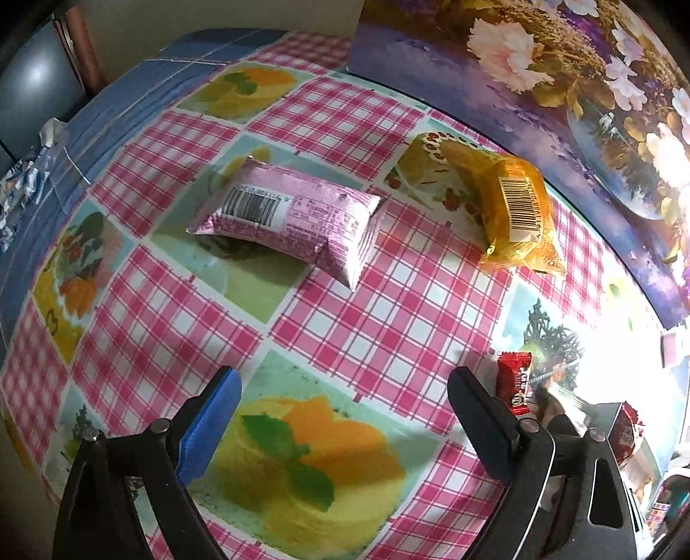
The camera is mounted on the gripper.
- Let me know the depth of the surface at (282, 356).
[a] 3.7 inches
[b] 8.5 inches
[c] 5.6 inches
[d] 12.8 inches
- [c] 5.6 inches
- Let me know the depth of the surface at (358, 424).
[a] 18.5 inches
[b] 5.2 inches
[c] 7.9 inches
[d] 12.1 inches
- [b] 5.2 inches
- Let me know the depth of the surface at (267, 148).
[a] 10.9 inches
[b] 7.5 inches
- [b] 7.5 inches
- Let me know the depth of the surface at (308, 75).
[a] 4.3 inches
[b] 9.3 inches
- [b] 9.3 inches
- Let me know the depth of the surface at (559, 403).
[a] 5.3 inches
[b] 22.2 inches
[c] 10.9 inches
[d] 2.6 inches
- [a] 5.3 inches
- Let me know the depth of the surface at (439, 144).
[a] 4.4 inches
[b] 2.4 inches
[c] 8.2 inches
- [c] 8.2 inches
